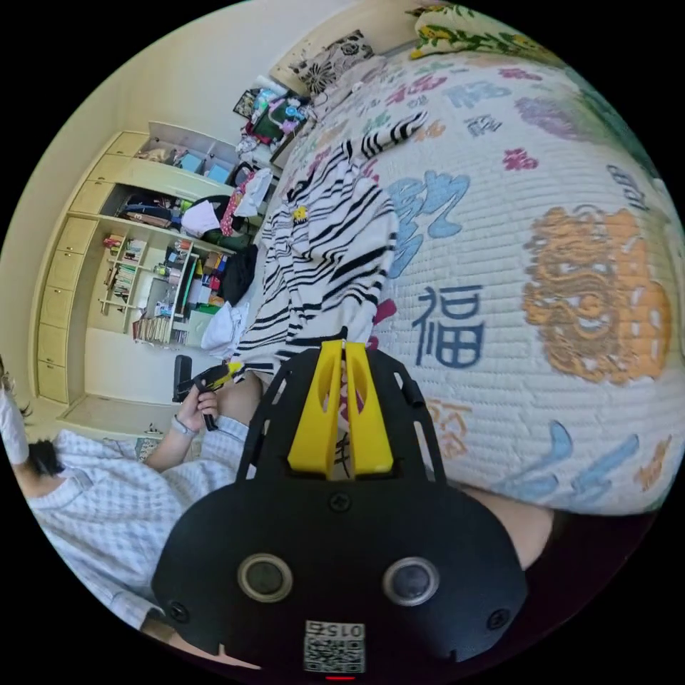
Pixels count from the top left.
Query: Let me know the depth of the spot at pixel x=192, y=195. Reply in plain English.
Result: The range from the camera to the spot at pixel x=192, y=195 is 147.6 centimetres.
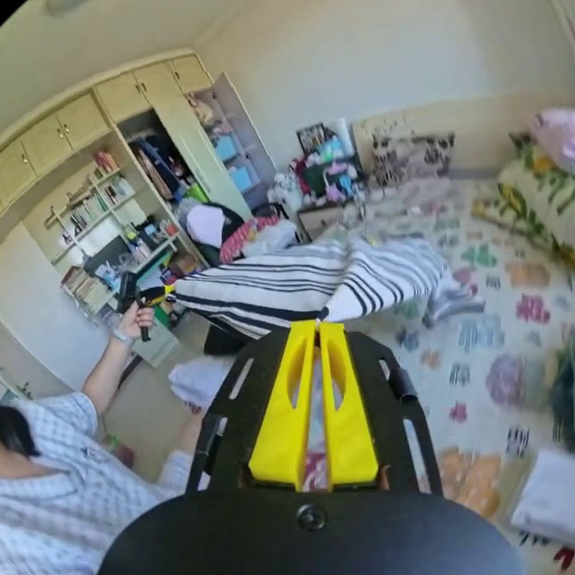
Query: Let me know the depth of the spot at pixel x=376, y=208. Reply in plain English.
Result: The range from the camera to the spot at pixel x=376, y=208 is 153.0 centimetres.
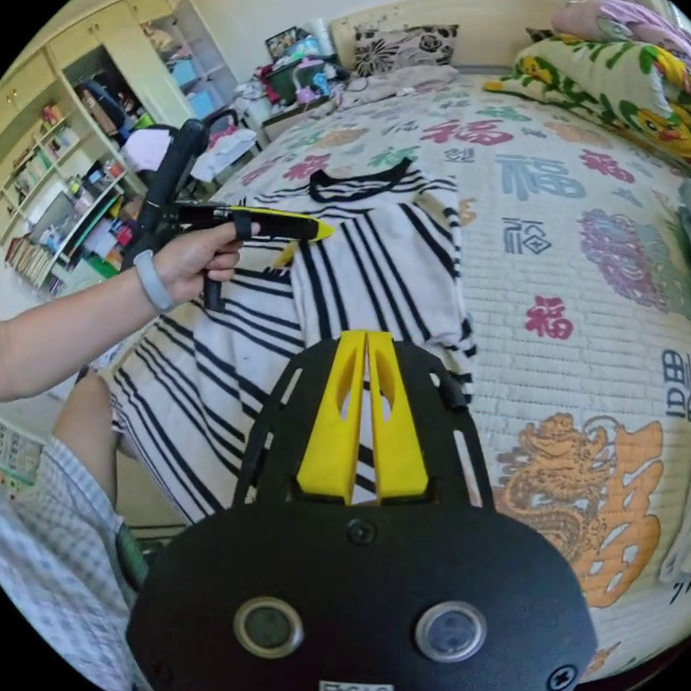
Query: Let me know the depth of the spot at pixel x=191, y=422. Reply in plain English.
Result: The range from the camera to the spot at pixel x=191, y=422 is 28.6 centimetres.
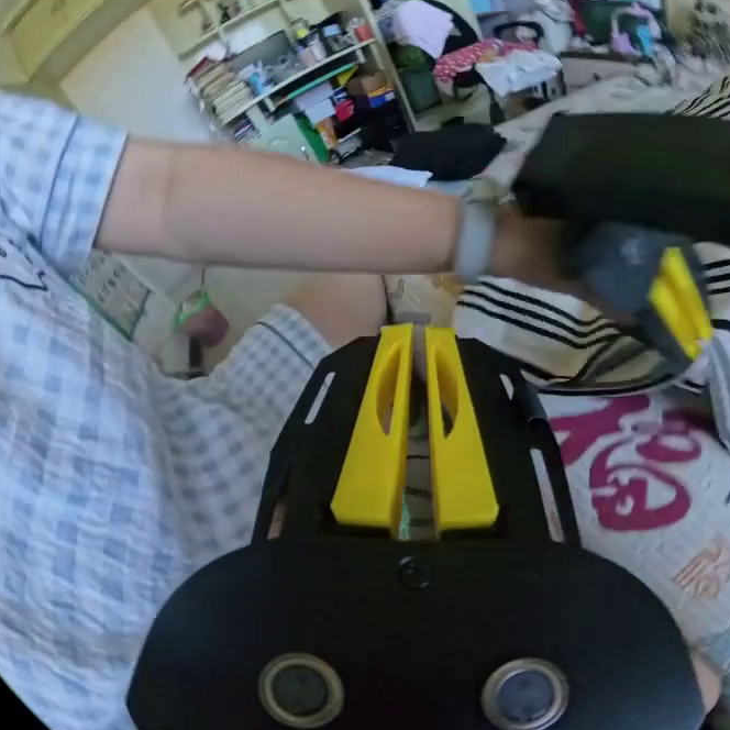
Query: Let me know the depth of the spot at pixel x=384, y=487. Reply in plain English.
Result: The range from the camera to the spot at pixel x=384, y=487 is 6.8 centimetres.
